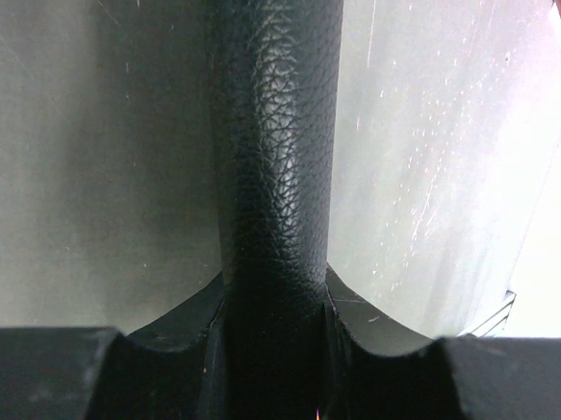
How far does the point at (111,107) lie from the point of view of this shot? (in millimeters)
117 millimeters, roughly.
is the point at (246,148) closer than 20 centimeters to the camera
yes
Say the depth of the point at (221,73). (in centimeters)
Depth: 7.7 centimeters.
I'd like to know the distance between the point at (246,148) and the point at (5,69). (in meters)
Roughly 0.070 meters.
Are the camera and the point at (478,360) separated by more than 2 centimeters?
yes
